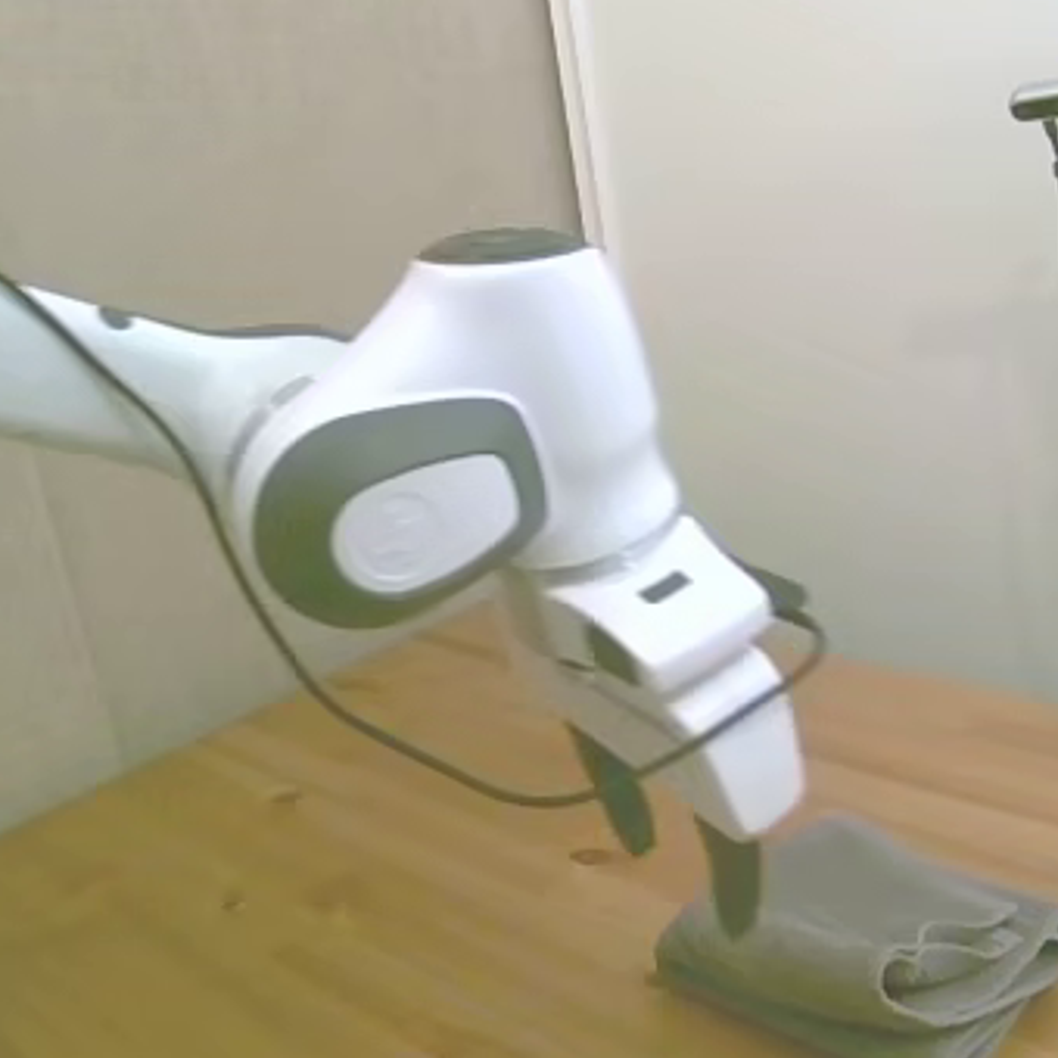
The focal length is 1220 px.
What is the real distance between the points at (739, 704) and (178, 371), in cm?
27.0
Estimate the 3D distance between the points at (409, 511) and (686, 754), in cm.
16.6
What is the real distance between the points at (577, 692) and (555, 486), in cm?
15.2
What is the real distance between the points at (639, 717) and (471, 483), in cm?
15.4
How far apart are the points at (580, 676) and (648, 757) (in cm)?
5.4
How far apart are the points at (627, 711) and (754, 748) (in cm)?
8.0
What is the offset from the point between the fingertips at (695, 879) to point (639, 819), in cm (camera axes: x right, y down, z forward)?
-3.0, -2.4, 2.3
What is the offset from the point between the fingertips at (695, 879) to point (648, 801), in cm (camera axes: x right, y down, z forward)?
-2.5, -3.3, 2.4
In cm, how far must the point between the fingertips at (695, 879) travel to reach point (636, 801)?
5.0
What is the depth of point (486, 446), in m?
0.448
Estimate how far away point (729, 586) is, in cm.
50.3
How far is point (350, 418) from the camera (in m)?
0.438
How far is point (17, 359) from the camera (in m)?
0.470
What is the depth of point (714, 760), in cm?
48.9
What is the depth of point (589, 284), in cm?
47.4
